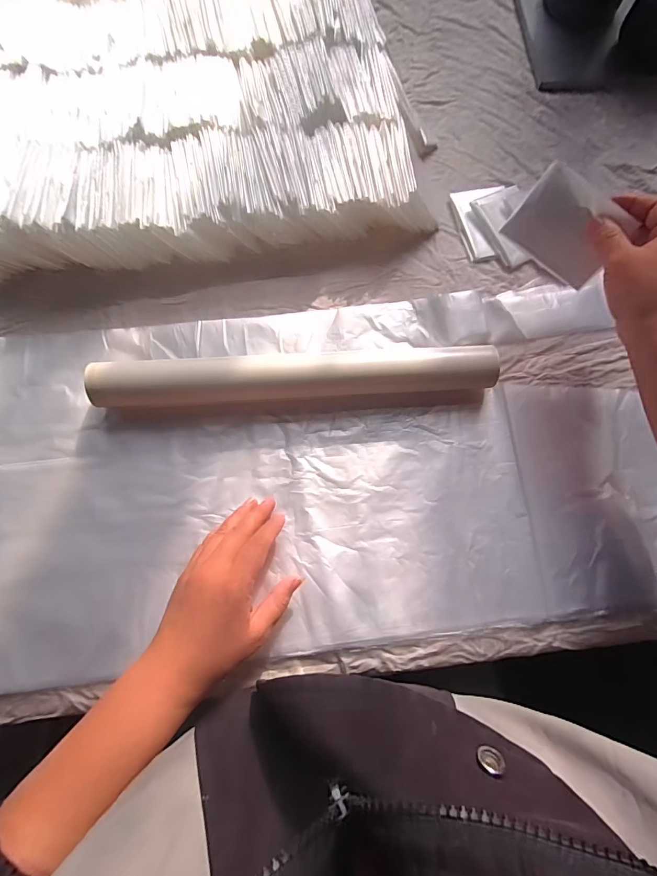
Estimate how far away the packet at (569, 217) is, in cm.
35.5
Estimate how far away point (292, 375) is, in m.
0.360
